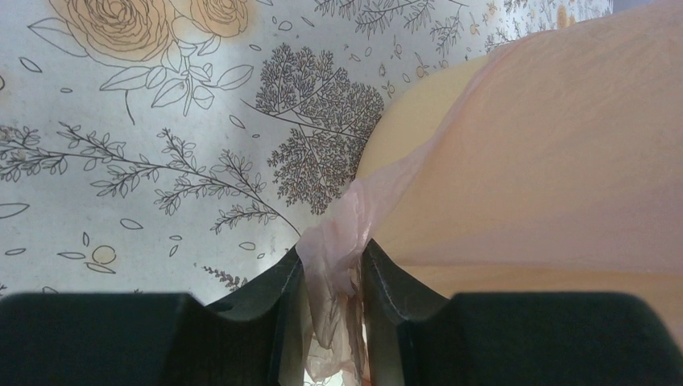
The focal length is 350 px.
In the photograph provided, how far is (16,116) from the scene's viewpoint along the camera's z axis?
11.1 centimetres

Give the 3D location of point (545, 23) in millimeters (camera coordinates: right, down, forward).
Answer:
(235, -201, 397)

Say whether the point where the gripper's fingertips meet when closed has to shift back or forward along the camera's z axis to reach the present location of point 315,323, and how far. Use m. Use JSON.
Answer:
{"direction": "back", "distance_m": 0.020}

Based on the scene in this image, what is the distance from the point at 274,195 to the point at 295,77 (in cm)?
6.2

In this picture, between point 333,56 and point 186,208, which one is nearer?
point 186,208

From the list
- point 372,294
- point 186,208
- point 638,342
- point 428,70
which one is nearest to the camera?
point 638,342

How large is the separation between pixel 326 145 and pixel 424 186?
59 mm

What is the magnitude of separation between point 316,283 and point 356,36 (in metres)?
0.15

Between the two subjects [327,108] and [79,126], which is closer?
[79,126]

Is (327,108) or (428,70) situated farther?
(428,70)

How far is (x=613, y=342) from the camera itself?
0.03 meters

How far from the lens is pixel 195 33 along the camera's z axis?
5.73 inches

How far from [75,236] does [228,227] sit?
57mm

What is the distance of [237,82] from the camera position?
159mm

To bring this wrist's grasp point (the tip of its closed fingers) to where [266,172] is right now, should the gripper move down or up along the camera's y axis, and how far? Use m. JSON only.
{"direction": "up", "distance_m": 0.031}

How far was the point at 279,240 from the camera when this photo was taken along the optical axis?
17.9 centimetres

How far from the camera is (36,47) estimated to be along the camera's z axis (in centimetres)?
11.3

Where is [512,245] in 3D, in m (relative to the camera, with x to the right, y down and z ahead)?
(0.085, 0.025, 0.173)

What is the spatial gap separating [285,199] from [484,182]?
104mm

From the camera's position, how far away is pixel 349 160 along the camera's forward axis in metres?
0.21

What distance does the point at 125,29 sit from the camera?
129mm

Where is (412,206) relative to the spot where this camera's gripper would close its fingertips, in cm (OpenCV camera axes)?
(4.0, -1.4, 3.9)

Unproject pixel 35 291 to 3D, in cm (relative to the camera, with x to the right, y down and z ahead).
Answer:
(-10.5, 3.2, 11.7)

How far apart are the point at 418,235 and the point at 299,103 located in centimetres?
9.5

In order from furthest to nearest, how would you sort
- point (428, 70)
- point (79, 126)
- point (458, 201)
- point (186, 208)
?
1. point (428, 70)
2. point (458, 201)
3. point (186, 208)
4. point (79, 126)

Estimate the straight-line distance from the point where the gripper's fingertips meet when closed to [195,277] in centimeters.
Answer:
6.5

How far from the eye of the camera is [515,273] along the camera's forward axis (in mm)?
171
